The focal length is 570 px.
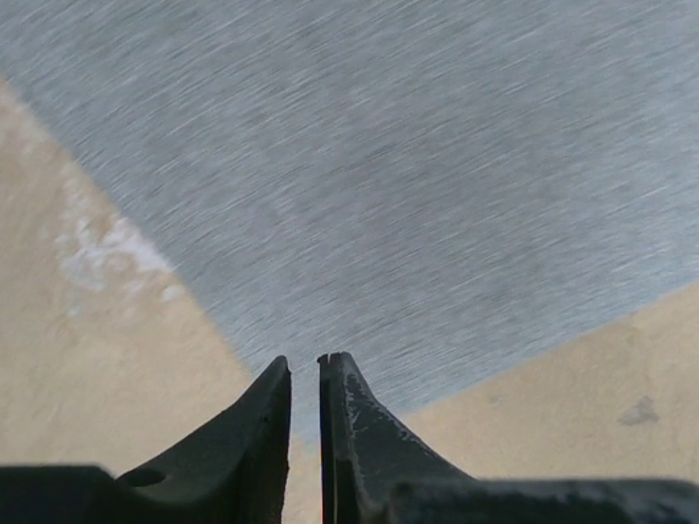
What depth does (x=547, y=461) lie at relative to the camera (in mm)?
248

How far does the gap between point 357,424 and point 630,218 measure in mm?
142

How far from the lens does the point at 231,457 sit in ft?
0.266

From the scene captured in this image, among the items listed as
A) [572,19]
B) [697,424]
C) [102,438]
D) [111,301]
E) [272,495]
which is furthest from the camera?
[697,424]

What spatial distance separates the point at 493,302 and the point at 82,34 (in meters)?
0.153

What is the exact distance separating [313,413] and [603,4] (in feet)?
0.548

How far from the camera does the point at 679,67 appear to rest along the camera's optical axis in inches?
6.72

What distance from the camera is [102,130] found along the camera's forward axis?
16.1 cm

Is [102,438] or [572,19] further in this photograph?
[102,438]

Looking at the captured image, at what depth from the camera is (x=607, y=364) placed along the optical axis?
0.225 meters

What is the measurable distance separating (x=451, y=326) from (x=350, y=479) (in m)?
0.139

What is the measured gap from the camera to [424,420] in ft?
0.748

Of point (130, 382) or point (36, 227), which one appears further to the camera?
point (130, 382)

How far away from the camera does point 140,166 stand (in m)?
0.167

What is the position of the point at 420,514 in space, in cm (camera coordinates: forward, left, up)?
(3.2, -0.4, -1.4)

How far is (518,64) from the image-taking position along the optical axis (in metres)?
0.165

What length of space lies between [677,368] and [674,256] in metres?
0.055

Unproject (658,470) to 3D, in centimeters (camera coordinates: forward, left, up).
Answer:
(25.9, -14.2, -9.6)

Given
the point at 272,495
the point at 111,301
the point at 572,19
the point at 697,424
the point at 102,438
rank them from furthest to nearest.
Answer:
the point at 697,424, the point at 102,438, the point at 111,301, the point at 572,19, the point at 272,495

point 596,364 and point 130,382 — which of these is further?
point 596,364

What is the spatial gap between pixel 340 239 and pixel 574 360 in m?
0.108

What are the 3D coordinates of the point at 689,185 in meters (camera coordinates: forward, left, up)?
(0.190, -0.113, 0.026)

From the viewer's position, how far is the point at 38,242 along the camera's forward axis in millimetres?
175
